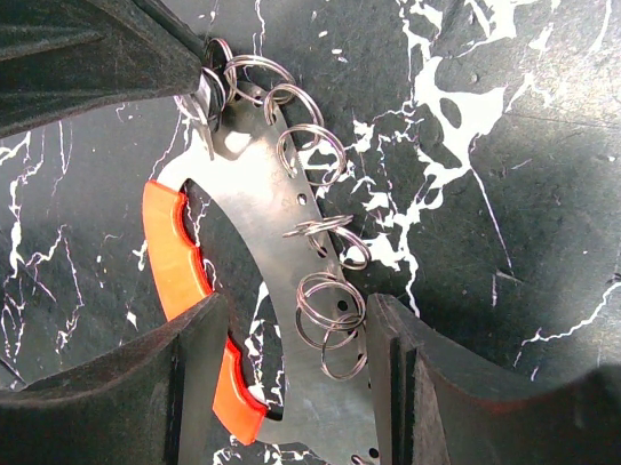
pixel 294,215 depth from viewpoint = 0.162 metres.
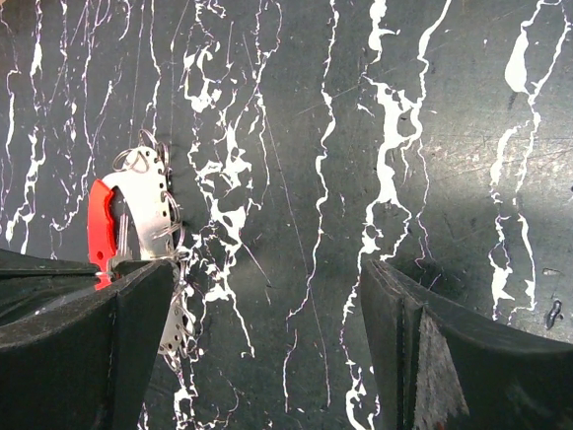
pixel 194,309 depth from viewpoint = 0.267 metres.
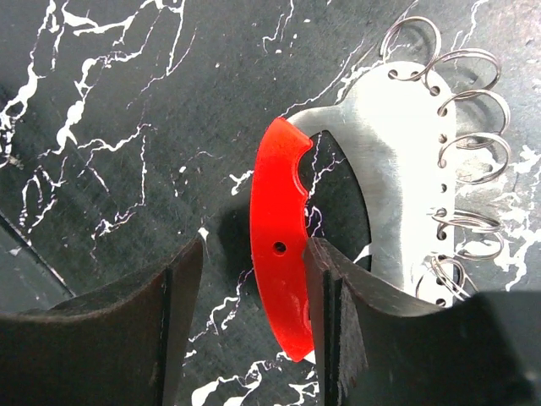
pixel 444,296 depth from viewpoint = 0.144 metres.
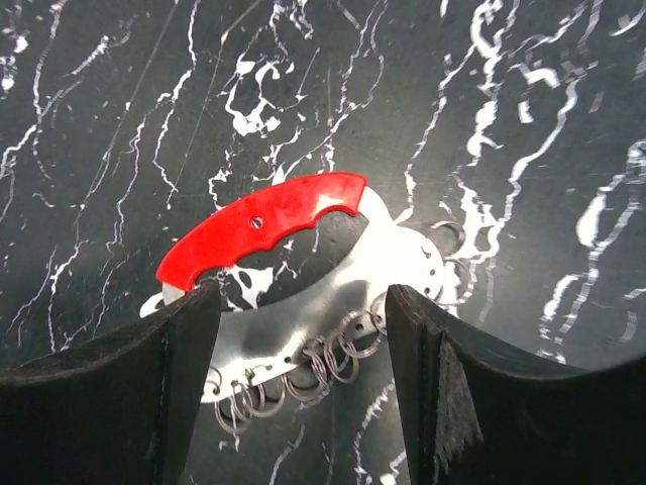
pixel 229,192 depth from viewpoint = 0.207 metres.
